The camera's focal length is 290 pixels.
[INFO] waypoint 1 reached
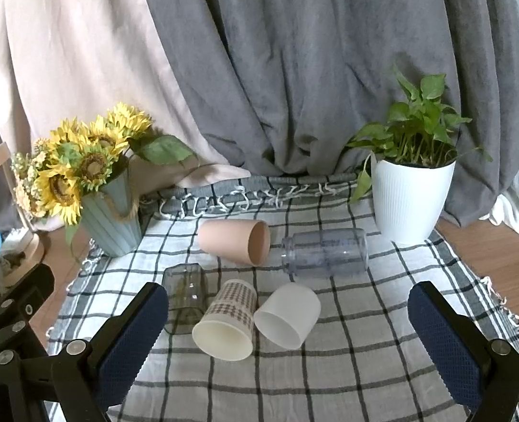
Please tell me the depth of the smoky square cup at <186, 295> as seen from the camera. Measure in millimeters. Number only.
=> 406
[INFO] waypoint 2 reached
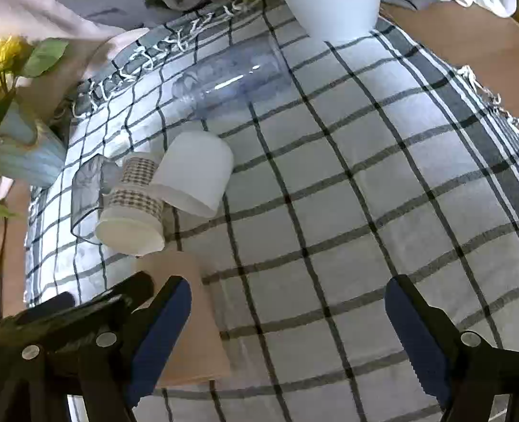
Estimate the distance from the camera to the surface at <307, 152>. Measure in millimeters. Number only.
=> 269
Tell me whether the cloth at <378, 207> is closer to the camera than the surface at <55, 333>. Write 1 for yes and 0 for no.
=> 0
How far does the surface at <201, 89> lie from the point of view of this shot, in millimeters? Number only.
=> 303
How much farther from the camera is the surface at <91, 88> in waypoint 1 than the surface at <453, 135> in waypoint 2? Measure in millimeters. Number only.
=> 285
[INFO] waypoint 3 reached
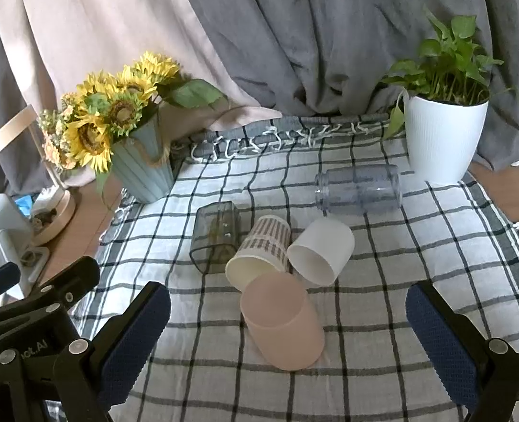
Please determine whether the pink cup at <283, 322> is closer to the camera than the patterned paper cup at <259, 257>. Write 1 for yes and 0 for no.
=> 1
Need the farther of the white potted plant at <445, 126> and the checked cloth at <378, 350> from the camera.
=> white potted plant
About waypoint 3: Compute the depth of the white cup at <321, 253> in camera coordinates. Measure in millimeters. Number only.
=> 312
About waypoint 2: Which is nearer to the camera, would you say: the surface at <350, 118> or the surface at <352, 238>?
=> surface at <352, 238>
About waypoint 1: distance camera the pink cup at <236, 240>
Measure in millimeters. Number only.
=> 443
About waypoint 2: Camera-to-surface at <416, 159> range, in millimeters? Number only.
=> 226
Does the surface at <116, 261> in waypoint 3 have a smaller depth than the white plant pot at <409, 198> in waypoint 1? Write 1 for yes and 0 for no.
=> 0
